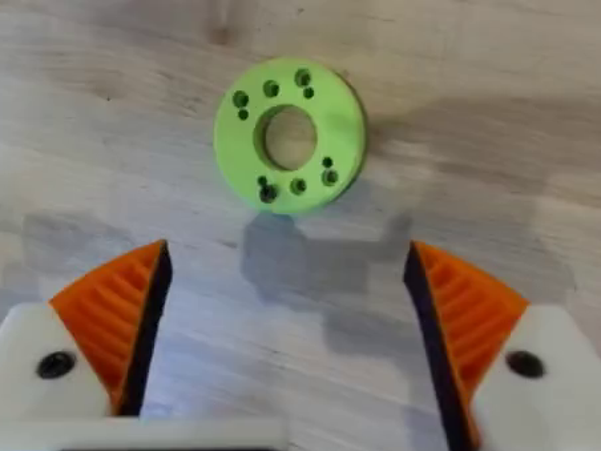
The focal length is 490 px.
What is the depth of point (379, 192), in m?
0.291
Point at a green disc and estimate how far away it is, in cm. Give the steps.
Position in the image: (286, 81)
Edges: (289, 59), (289, 213)
Size in the image = 213 − 59 = 154 px
True size ≈ 8.7 cm
Depth = focal length × true size / size in the image = 490 × 8.7 / 154 = 27.7 cm
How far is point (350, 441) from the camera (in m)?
0.322
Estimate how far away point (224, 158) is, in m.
0.290
